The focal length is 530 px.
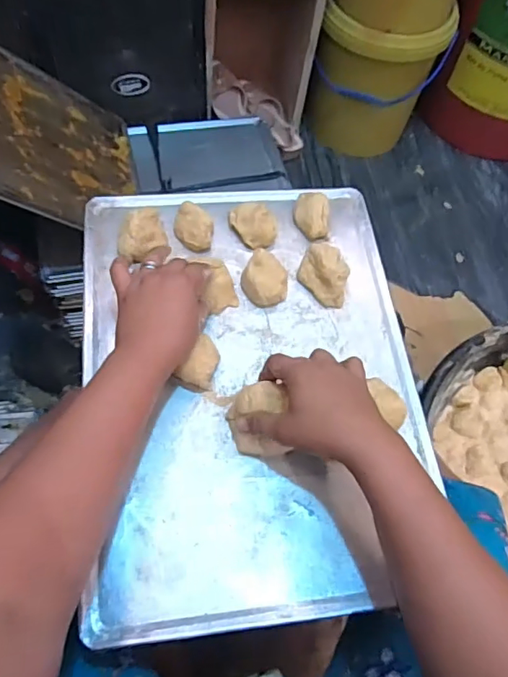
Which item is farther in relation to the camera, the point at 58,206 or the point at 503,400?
the point at 503,400

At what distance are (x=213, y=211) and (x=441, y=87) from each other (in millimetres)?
895

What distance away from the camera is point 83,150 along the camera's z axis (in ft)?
2.92

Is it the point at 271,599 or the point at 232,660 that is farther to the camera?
the point at 232,660

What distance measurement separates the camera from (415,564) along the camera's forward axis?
0.38 metres

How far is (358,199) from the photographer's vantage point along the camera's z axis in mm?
640

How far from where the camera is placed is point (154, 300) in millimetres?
466

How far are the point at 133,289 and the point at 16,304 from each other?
616mm

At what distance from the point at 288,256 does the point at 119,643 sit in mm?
405

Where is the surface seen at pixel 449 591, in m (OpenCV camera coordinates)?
(0.135, 0.175, 0.362)

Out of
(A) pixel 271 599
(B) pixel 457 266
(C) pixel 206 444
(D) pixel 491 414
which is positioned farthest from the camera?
(B) pixel 457 266

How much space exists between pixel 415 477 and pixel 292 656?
0.53 m

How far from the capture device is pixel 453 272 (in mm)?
1174

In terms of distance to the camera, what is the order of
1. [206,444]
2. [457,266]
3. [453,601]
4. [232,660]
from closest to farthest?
[453,601]
[206,444]
[232,660]
[457,266]

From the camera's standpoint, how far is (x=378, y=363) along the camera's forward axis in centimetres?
54.4

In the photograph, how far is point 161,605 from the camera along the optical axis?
43.1 cm

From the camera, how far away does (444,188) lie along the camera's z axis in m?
1.27

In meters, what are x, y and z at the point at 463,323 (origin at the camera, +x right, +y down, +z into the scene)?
(0.441, -0.031, 1.104)

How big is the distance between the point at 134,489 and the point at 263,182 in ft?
2.29

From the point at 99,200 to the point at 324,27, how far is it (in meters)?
0.74

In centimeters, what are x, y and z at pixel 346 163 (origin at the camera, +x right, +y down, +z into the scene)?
(22.6, -42.7, 128.2)

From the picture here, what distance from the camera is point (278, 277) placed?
21.86 inches

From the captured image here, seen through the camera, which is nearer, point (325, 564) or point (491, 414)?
point (325, 564)
